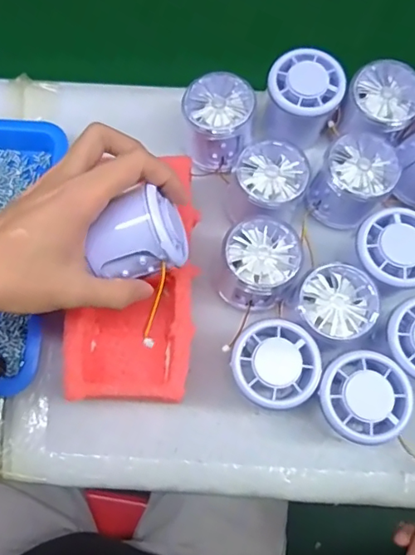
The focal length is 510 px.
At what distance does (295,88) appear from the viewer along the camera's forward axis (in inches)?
15.48

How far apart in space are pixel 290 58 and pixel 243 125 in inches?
2.68

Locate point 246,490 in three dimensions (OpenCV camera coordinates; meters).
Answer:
(0.027, 0.152, 0.369)

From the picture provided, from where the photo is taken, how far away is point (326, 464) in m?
0.376

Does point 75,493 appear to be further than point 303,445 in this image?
Yes

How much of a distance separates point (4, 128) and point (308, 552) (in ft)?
3.214

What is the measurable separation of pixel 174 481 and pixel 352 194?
0.245 m

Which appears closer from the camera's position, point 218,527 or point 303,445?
point 303,445

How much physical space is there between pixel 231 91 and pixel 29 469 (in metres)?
0.320

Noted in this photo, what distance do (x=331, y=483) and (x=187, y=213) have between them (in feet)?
0.718

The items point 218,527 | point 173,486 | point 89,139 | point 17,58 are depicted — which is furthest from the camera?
point 17,58

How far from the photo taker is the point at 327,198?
39.7cm

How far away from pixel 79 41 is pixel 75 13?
41 millimetres

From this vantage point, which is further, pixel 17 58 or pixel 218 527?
pixel 17 58

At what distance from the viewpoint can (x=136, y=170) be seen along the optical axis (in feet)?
0.967

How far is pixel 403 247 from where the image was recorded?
36.3 centimetres

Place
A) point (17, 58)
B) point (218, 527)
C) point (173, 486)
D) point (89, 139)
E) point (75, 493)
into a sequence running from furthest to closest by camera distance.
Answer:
1. point (17, 58)
2. point (75, 493)
3. point (218, 527)
4. point (173, 486)
5. point (89, 139)

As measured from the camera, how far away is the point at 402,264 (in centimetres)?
36.1

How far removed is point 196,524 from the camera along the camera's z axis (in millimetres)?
524

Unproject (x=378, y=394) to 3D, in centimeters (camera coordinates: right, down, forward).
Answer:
(10.8, 7.4, 33.6)

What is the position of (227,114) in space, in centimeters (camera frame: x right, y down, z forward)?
(1.4, -12.5, 39.0)

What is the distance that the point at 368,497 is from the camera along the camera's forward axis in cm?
37.7

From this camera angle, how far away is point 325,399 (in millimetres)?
333
